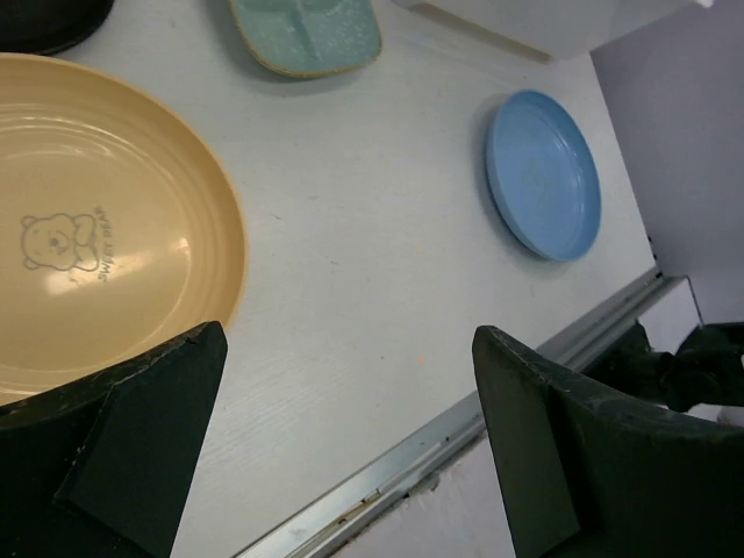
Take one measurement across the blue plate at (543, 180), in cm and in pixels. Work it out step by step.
True span ≈ 19.9 cm
Opposite edges: (515, 94), (570, 259)
Span in pixels = √((570 − 515)² + (259 − 94)²) = 174 px
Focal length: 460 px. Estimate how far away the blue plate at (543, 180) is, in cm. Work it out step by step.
Depth = focal length × true span / span in pixels = 460 × 19.9 / 174 = 52.6 cm
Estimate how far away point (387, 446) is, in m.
0.364
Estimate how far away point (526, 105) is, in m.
0.529
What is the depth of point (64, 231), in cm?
26.0
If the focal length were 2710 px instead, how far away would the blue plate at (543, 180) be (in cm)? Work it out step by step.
Depth = focal length × true span / span in pixels = 2710 × 19.9 / 174 = 309.9 cm
